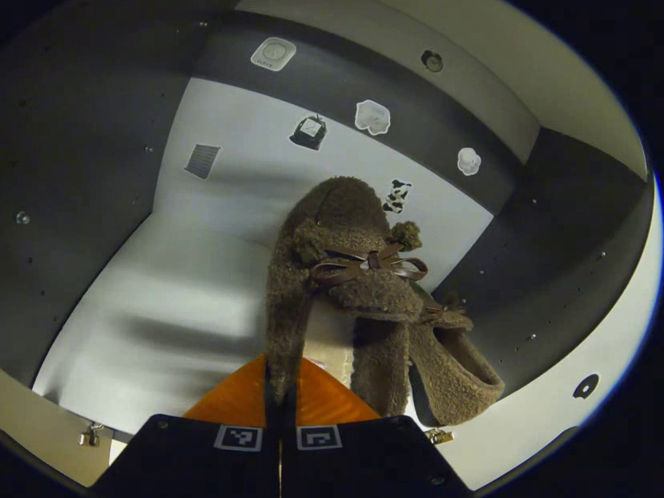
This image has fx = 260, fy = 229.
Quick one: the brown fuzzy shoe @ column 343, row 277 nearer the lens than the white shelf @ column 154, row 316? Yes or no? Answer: yes
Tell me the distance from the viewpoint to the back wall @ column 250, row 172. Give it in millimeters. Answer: around 265 millimeters
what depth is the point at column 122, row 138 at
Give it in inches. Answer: around 4.9 inches
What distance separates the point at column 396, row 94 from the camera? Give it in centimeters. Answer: around 23.2 centimeters
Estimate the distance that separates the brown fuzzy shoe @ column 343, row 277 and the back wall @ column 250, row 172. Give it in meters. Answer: around 0.201 meters
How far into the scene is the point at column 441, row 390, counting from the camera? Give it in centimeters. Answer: around 19.0 centimeters
